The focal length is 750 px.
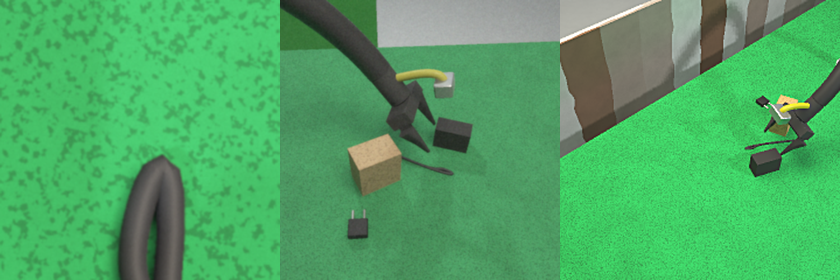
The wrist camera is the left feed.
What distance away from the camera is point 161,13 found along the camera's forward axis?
176 millimetres

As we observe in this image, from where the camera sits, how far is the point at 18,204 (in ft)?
0.500

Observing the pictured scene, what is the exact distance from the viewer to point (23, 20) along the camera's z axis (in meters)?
0.165

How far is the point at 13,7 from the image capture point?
6.49 inches

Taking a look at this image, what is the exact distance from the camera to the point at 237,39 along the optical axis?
7.07 inches

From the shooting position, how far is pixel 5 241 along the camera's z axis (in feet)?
0.490
